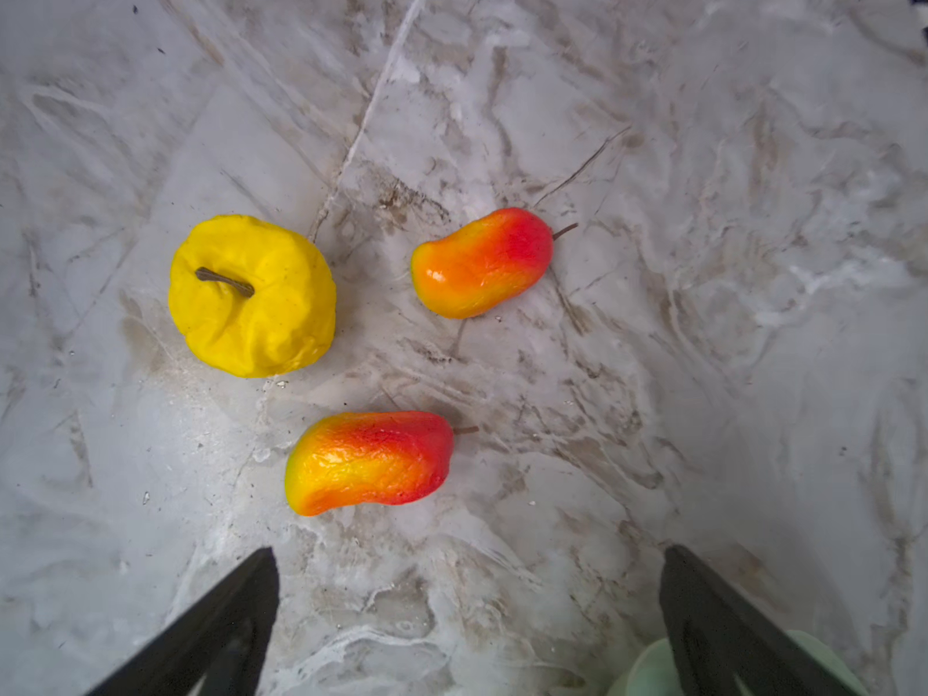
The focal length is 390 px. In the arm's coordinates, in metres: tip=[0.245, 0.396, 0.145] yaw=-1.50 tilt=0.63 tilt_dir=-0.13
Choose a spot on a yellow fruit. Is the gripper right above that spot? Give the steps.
Yellow fruit: at (251, 294)
Going straight down, the gripper lands at: (438, 486)
Error right in the picture ≈ -0.080 m
Error up in the picture ≈ 0.079 m
Picture right, in the arm's axes = (cos(yaw), sin(yaw)) = (cos(-1.50), sin(-1.50)) = (0.071, -0.997)
Picture up, in the arm's axes = (-sin(yaw), cos(yaw)) = (0.997, 0.071)
Move = error right × picture right + error up × picture up = -0.080 × (0.071, -0.997) + 0.079 × (0.997, 0.071) = (0.073, 0.085) m
New position = tip + move = (0.245, 0.396) + (0.073, 0.085) = (0.318, 0.481) m
Distance to move = √(0.073² + 0.085²) = 0.112 m
Lined up (within 0.02 m)? 0.112 ≥ 0.02, so no
